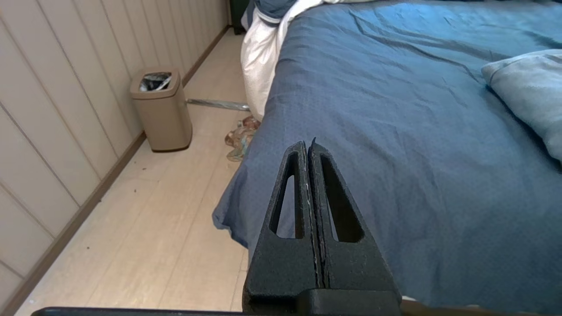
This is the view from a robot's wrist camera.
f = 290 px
1. Checking: how far is the point at (514, 209) from my camera right now? Measure in centimetres.
34.5
2. how far away is the point at (359, 52) from the camera in this shot
Measure in centimetres.
59.8
3. Is it the case that the point at (98, 189) lies farther from the camera than the point at (479, 276)? True or false?
True
4. Please tell me the depth of the point at (48, 236) as seen from the camera. Measure in centimetres.
91.8
